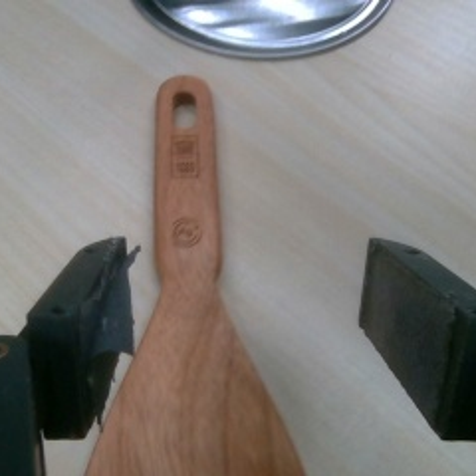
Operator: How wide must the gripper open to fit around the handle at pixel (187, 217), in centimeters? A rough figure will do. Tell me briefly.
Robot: Looks like 2cm.
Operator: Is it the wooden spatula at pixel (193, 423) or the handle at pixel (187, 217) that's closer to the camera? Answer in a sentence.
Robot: The wooden spatula is nearer.
